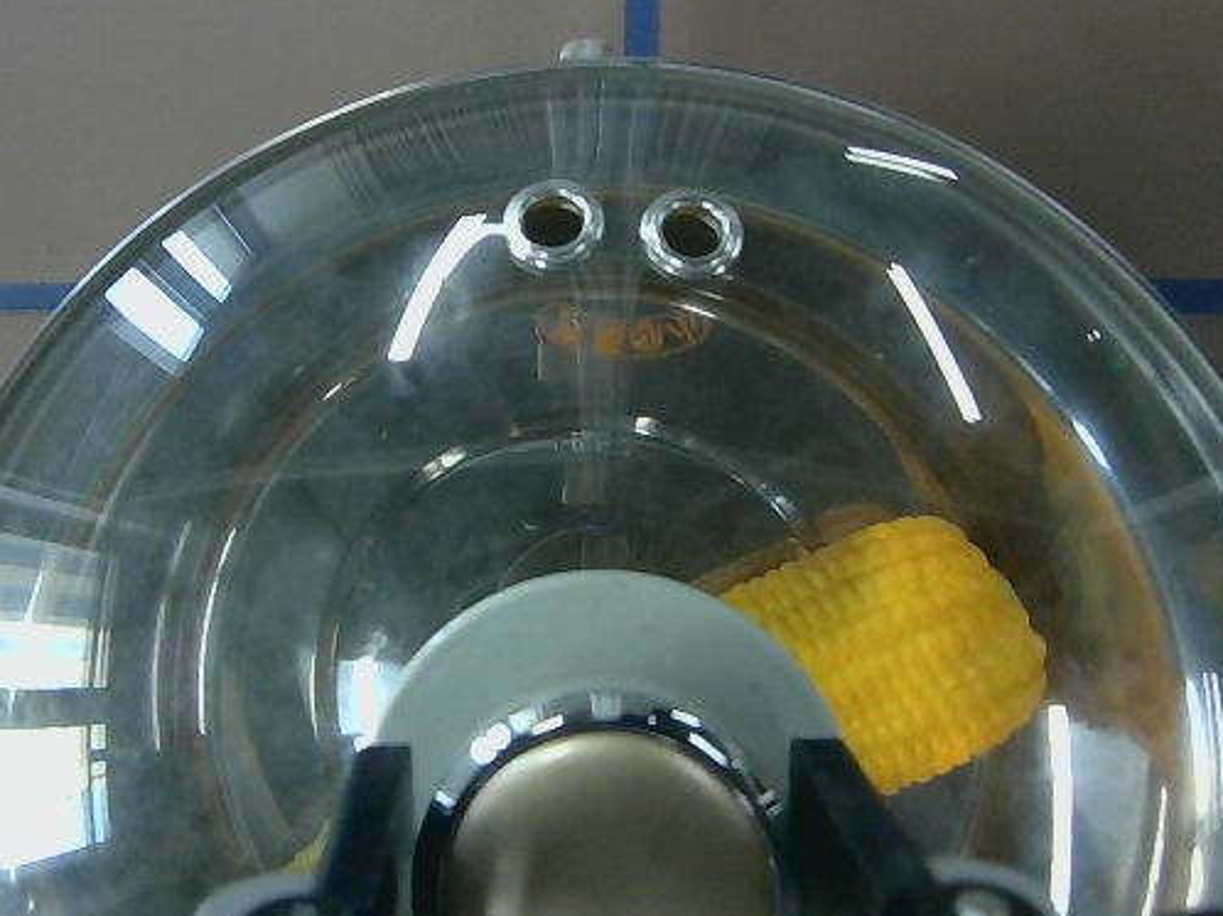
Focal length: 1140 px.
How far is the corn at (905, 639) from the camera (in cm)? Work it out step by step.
Actual span ~ 4.9 cm
Edges: (829, 545), (991, 745)
Apparent span = sqrt((991 - 829)**2 + (745 - 545)**2) = 257 px
Distance from the camera = focal length * actual span / apparent span = 1140 * 4.9 / 257 = 21.7 cm
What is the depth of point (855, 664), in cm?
22.6
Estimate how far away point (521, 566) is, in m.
0.261
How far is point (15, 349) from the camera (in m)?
0.334
